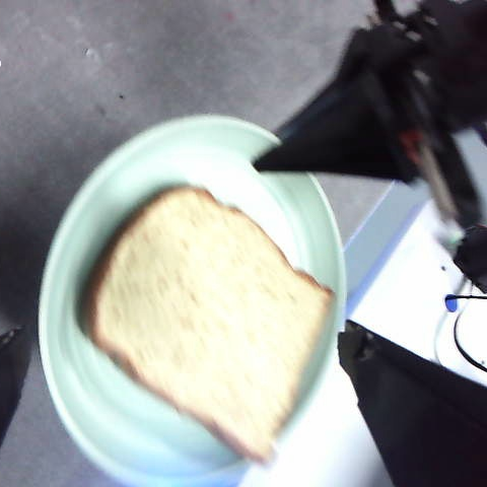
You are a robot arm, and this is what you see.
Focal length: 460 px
Q1. How far forward is the bread at (201,308), measured from the fingertips along where the gripper points? Measure in cm.
A1. 8.3

Q2. How far must the end effector travel sideways and vertically to aim directly at the mint-green plate at (135,436)? Measure in cm. Positive means right and down.
A2. [-2.5, 9.3]

Q3. how far in front of the tool tip is the mint-green plate at (135,436), along the approach
Measure in cm.
A3. 6.1

Q4. Tell me the sideways offset of the bread at (201,308) relative to the end effector. Measure in cm. Use signs: + is right.
A4. 0.7

